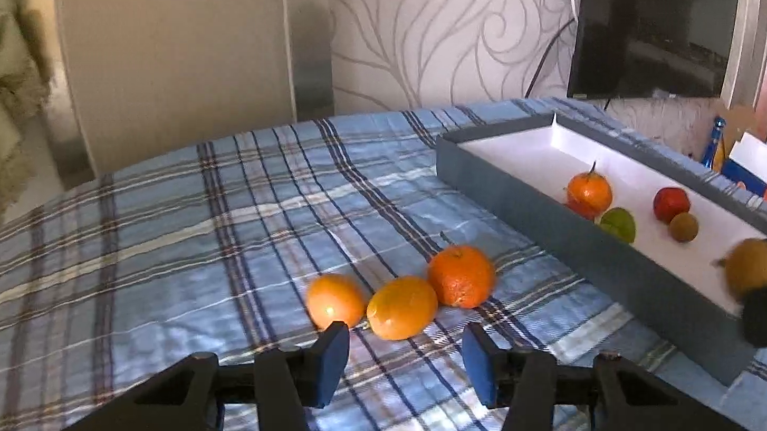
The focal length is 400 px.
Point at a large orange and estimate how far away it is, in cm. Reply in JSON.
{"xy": [461, 276], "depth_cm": 21.8}
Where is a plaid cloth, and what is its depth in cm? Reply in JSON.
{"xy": [200, 247], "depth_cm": 26.9}
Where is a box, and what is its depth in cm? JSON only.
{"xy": [672, 276], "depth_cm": 18.3}
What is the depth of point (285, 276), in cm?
24.7
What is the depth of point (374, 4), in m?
0.499
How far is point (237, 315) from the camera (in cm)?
21.8
